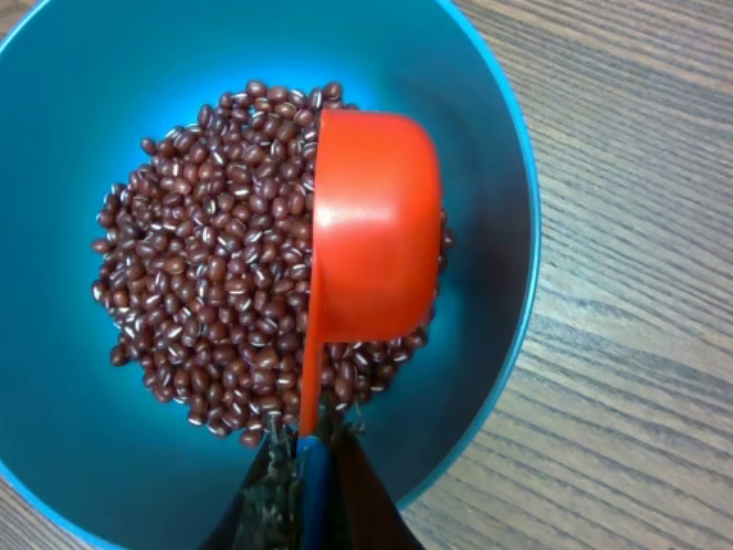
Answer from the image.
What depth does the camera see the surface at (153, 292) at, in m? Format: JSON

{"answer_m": 0.172}

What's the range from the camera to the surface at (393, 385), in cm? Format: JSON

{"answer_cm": 16.6}

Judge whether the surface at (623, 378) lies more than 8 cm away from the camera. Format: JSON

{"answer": true}

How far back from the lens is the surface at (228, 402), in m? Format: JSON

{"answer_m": 0.172}

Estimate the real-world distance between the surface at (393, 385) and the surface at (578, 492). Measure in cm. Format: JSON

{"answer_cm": 9.8}

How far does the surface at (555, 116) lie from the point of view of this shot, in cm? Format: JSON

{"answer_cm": 21.7}

